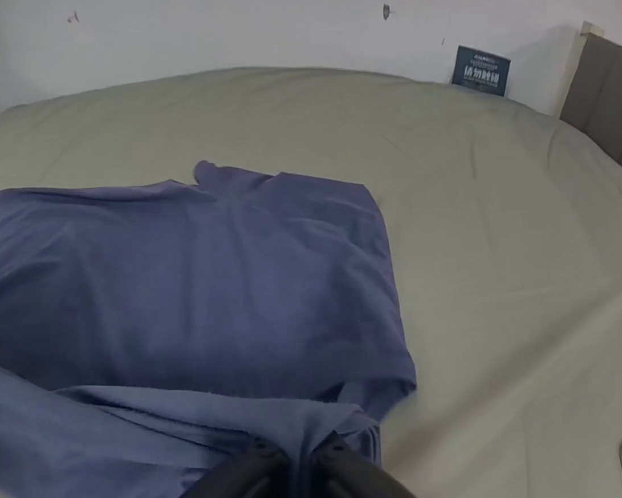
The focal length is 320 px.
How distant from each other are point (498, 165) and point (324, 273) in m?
0.357

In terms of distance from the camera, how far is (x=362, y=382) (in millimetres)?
201

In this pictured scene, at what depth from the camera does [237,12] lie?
2.463ft

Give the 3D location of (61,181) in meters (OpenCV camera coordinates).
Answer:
(-0.373, -0.114, 0.392)

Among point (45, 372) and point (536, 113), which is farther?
point (536, 113)

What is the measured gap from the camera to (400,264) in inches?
11.36

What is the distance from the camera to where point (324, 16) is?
755mm

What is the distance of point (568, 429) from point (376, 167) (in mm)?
355

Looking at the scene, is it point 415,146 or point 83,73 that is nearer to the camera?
point 415,146

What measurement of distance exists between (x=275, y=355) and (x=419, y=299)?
129 millimetres

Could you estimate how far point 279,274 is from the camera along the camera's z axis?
0.868ft

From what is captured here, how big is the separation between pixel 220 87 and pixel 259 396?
666mm

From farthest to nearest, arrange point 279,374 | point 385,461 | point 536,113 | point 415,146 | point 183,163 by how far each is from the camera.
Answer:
point 536,113, point 415,146, point 183,163, point 279,374, point 385,461

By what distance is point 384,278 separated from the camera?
0.260 metres

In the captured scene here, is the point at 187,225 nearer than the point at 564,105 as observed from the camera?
Yes

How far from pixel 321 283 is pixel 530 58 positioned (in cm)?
102.8

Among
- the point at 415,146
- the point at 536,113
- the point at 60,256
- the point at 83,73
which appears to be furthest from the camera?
the point at 83,73

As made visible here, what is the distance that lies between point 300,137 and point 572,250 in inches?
15.50

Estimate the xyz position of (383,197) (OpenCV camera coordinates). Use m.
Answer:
(0.082, -0.060, 0.360)

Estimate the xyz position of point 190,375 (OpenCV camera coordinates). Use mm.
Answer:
(-85, 87, 205)

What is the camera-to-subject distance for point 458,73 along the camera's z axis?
821 millimetres

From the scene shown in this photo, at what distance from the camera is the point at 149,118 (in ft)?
1.763

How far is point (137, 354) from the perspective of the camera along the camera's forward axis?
21.2cm
